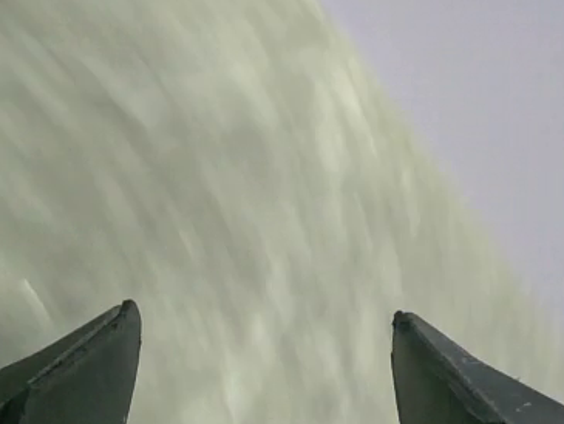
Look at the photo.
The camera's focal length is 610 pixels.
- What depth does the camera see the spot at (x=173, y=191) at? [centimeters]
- 36.1 cm
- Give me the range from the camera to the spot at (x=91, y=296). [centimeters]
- 32.6 cm
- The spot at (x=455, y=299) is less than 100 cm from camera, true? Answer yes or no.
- yes
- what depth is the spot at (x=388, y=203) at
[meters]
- 0.493 m
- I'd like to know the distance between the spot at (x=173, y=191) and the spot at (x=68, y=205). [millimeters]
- 65 mm
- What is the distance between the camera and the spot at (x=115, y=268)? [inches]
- 13.2 in
